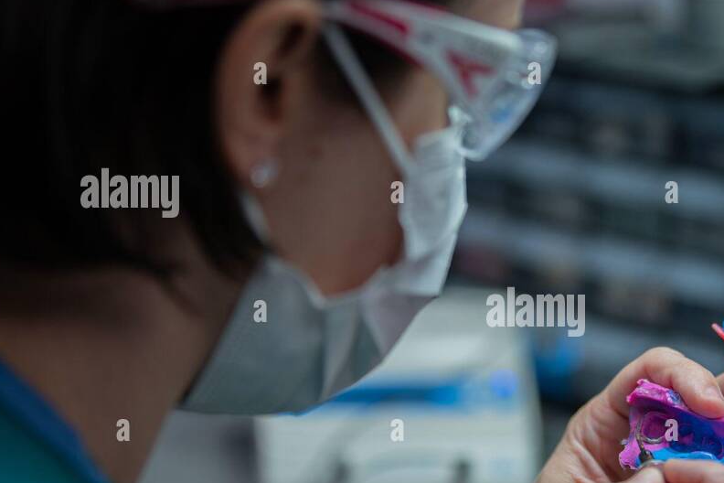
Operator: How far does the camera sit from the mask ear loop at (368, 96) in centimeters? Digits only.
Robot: 60.2
